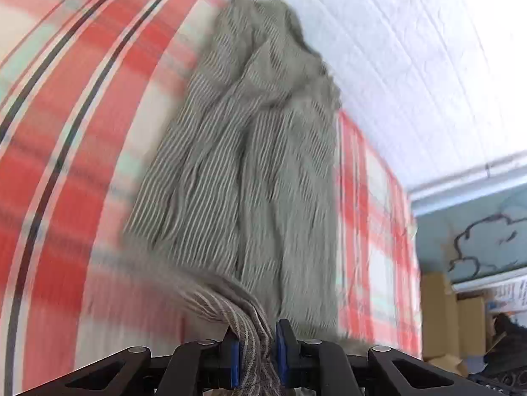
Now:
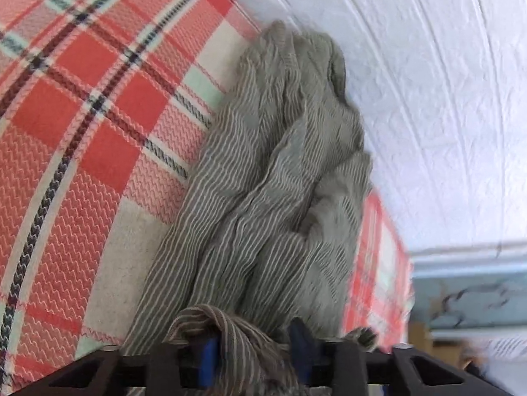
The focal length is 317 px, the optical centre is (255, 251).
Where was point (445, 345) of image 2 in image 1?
[469, 299]
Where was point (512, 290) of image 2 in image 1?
[515, 220]
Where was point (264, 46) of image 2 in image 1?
[231, 8]
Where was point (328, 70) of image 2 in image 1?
[286, 23]
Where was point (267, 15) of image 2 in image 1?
out of view
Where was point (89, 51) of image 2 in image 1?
[119, 9]
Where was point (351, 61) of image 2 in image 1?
[304, 17]
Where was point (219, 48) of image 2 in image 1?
[200, 12]
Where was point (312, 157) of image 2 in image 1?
[282, 77]
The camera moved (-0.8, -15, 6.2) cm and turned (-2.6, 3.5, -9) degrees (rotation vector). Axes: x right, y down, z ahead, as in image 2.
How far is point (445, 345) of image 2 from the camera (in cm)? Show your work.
Match in image 1: (469, 299)
Lens distortion: too large to triangulate
Depth ≈ 139.4 cm
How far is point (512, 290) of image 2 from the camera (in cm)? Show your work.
Match in image 1: (515, 220)
Lens distortion: too large to triangulate
Depth ≈ 81.9 cm
